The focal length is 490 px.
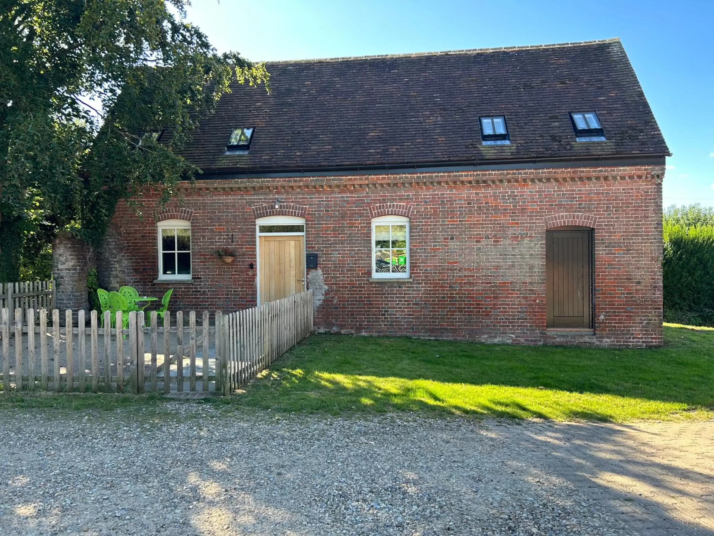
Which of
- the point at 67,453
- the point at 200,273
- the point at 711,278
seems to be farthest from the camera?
the point at 711,278

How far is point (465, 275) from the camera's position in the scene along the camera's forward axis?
1146 centimetres

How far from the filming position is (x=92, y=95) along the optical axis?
401 inches

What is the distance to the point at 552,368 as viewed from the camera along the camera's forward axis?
8578 mm

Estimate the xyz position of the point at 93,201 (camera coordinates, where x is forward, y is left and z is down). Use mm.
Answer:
(11883, 6422, -1629)

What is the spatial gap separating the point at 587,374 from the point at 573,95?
783cm

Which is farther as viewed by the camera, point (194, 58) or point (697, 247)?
point (697, 247)

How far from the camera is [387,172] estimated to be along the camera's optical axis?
38.1 feet

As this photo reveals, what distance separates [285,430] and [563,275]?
8.55 meters

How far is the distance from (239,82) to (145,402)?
9159 mm

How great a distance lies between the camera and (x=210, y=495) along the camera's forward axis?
3.74 meters

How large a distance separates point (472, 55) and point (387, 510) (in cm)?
1407

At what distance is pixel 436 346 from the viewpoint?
10.5 metres

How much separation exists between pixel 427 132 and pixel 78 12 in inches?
309

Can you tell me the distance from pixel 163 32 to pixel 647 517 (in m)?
11.0

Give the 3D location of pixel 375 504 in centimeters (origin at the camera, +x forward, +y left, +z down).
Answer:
(364, -14, 177)

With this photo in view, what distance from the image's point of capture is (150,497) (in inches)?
145

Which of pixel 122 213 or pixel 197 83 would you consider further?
pixel 122 213

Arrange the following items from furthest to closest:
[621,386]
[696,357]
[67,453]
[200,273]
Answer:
[200,273], [696,357], [621,386], [67,453]

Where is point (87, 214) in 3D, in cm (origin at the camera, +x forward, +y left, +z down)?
(1202, 664, -131)

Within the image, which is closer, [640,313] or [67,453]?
[67,453]

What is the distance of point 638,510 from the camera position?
3.57 m

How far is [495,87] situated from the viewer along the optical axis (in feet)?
43.5
